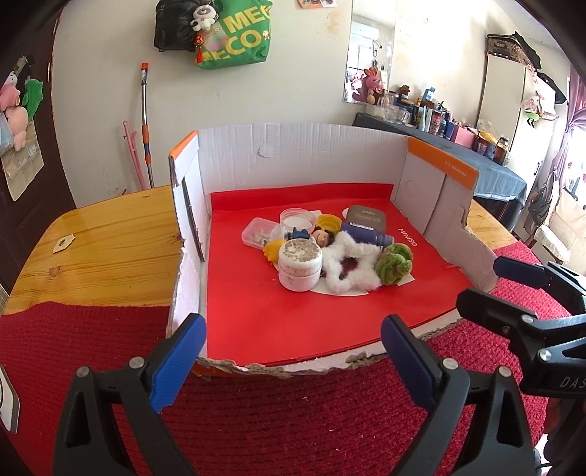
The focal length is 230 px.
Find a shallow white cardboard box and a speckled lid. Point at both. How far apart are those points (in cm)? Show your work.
Shallow white cardboard box: pixel (300, 154), depth: about 24.6 cm
Speckled lid: pixel (300, 264), depth: about 16.6 cm
Offset in the image plane: about 12.5 cm
Depth offset = 24.6 - 16.6 = 8.0 cm
Total distance = sqrt(offset in the image plane^2 + depth offset^2) = sqrt(12.5^2 + 8.0^2) = 14.8 cm
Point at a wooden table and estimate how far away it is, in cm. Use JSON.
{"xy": [110, 242], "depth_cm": 23.0}
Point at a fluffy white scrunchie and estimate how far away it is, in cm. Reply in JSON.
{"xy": [352, 267], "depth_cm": 19.5}
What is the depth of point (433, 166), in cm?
22.2
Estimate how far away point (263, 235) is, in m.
0.223
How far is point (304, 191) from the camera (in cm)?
27.5
